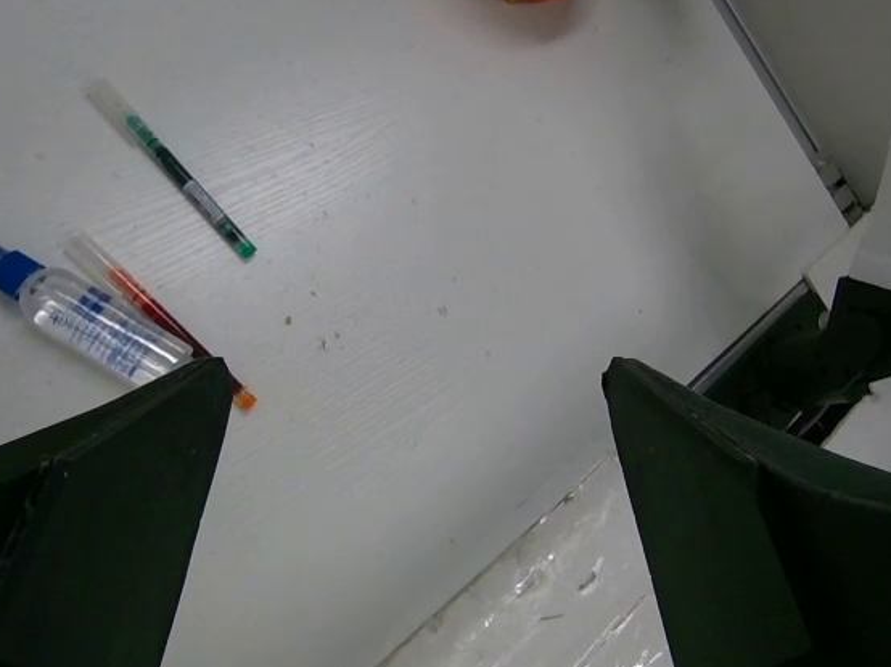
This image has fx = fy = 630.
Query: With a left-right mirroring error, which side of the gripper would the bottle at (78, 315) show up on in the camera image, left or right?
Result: right
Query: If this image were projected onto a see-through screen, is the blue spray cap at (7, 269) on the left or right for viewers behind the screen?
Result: right
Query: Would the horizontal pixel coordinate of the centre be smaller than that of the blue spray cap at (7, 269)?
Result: no
